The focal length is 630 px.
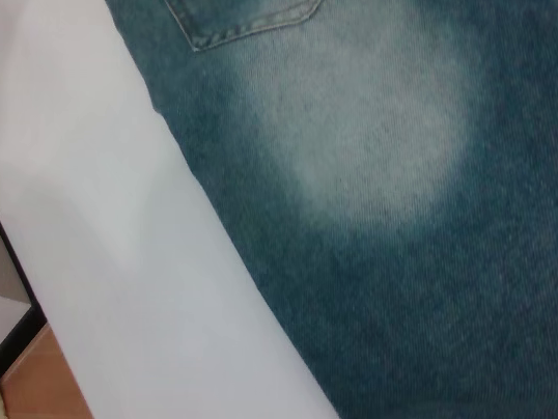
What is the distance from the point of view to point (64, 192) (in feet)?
1.213

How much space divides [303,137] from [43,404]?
1.256 meters

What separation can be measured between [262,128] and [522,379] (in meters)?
0.160

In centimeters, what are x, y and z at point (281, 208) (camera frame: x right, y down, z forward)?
(0.1, 0.0, 28.0)

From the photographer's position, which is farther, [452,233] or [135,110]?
[135,110]

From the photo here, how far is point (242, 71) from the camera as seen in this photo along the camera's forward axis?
1.054ft

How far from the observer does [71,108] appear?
1.301 feet

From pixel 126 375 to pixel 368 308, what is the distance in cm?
12.5

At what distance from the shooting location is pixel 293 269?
265 mm

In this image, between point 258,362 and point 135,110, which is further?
point 135,110

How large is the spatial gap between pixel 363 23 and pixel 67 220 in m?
0.196

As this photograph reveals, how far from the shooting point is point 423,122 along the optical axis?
0.257 metres

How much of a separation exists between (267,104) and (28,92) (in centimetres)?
20.8

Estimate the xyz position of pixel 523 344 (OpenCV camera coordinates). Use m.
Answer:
(0.080, 0.045, 0.209)

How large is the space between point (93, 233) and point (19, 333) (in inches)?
49.59

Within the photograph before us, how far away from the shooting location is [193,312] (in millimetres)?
286

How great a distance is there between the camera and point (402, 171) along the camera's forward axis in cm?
25.5

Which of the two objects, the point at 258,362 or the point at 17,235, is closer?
the point at 258,362

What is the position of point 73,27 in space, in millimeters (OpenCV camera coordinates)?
(-139, -123, 428)

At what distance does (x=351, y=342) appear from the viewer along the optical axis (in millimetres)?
240

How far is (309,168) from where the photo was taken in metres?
0.280
